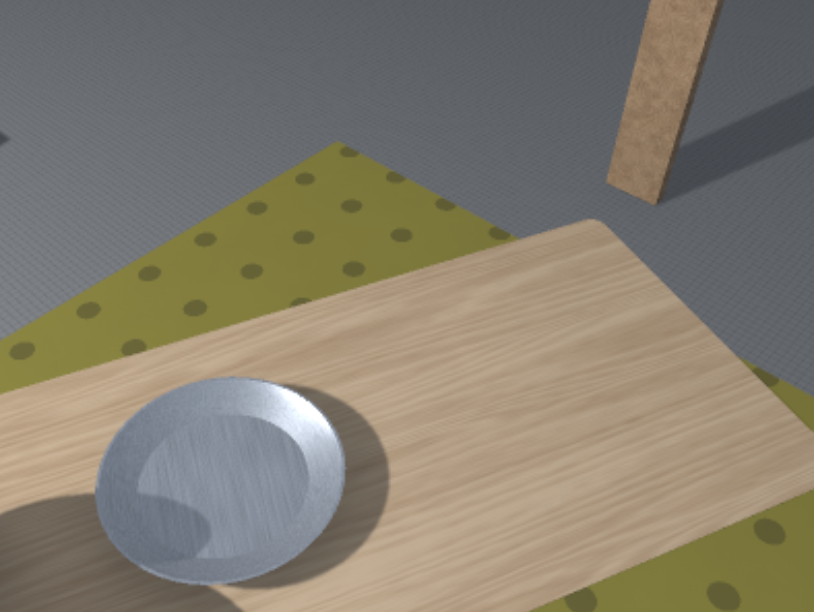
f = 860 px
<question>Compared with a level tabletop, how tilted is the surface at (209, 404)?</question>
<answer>28 degrees</answer>
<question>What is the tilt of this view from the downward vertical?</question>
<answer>46 degrees</answer>
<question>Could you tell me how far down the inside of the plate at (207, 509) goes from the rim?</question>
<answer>1.2 cm</answer>
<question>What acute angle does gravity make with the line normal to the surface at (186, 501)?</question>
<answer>0 degrees</answer>
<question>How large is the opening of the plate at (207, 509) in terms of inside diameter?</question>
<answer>15.2 cm</answer>
